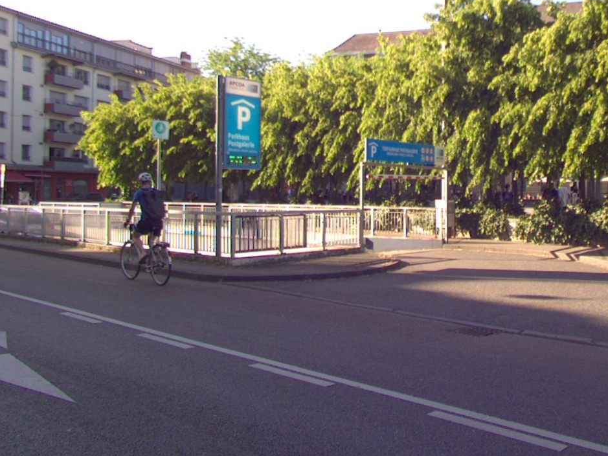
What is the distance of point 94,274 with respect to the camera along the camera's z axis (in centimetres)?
1390

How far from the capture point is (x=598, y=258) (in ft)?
45.1

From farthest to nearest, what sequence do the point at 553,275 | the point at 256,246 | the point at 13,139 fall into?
the point at 13,139, the point at 256,246, the point at 553,275

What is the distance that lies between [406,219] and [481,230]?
2402 millimetres

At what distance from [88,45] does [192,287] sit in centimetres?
6752

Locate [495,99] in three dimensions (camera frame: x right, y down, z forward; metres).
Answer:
(5.54, -3.60, 18.04)

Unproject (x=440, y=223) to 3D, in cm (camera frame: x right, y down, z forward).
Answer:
(414, -12, 1919)

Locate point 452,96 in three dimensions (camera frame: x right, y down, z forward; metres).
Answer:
(4.54, -3.88, 19.14)

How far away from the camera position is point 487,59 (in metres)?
19.2

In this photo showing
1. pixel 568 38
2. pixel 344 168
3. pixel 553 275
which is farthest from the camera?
pixel 344 168

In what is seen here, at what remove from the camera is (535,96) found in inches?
681

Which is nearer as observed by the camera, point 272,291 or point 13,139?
point 272,291

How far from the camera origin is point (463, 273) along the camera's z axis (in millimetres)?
12777

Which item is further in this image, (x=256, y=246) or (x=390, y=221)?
(x=390, y=221)

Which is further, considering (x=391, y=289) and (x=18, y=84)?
(x=18, y=84)

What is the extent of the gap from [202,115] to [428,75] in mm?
16911

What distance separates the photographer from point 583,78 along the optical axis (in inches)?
595

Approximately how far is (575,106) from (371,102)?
407 inches

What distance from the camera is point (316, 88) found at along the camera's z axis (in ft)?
91.2

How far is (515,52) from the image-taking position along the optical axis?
17523 mm

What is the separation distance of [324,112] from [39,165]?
4828 centimetres

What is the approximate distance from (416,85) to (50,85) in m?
55.9

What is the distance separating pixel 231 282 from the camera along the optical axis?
12.3 meters
